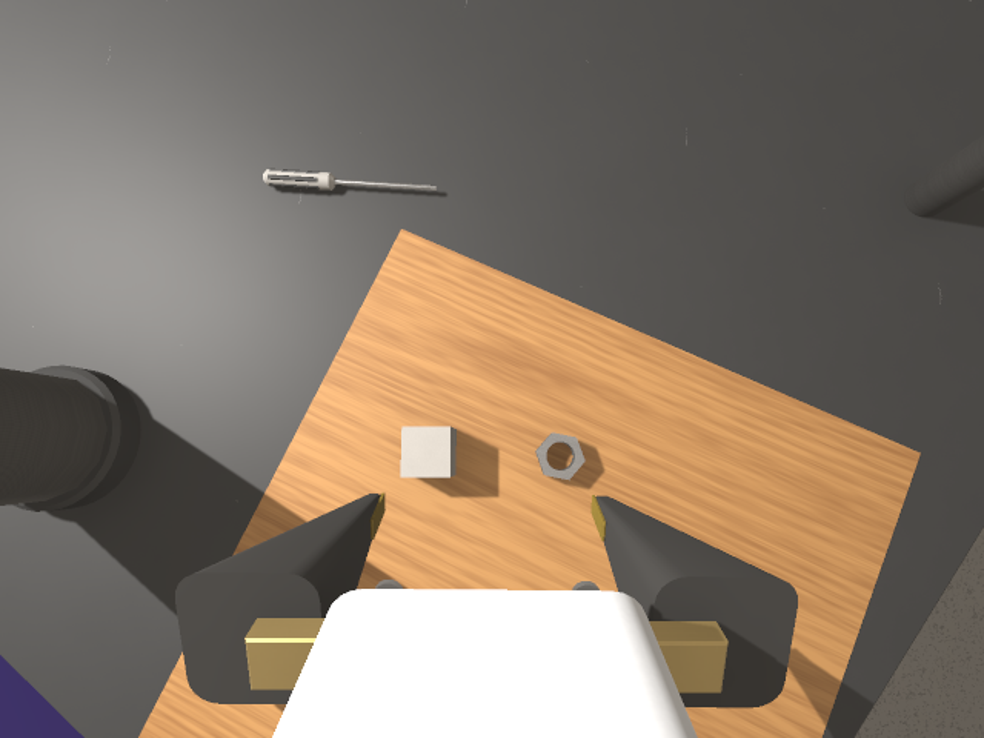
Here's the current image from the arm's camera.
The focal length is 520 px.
How long is a straight line from the fingertips to the nut at 571,466?
Approximately 16.4 centimetres.

how far left or right do the fingers have to go to be in line with the screwdriver at 323,180
Left: 11.1 centimetres.

left or right to line up w/ the cube at 428,451?
Left.

Is the spot at pixel 105,125 sitting left or right of the fingertips?
Left.

Along the line the hand is pointing, how far ahead of the fingertips does the screwdriver at 323,180 lie?
Approximately 22.9 centimetres.

